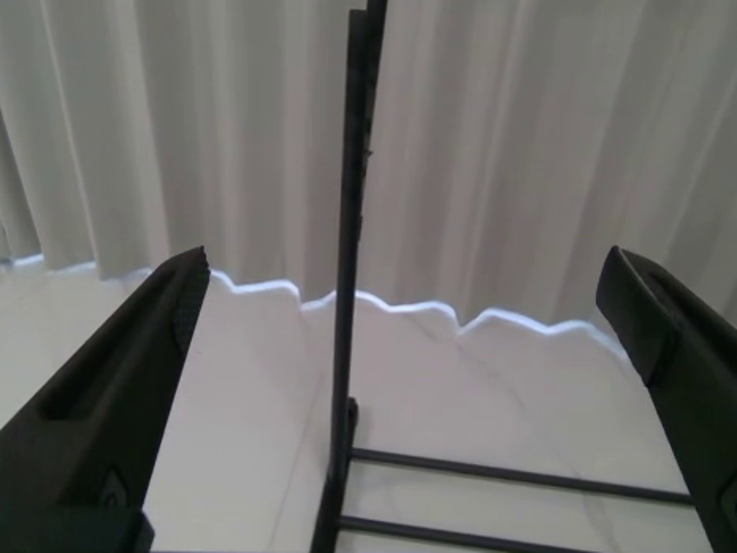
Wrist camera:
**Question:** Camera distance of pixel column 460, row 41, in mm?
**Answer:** About 1073 mm.

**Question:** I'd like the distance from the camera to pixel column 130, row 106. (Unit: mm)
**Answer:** About 1196 mm.

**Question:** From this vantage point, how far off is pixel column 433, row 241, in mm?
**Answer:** About 1311 mm.

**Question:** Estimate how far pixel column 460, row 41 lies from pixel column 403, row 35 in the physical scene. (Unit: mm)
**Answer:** About 120 mm.

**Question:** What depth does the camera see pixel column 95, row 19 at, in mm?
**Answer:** About 1102 mm.

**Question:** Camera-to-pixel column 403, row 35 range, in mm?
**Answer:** About 1078 mm.

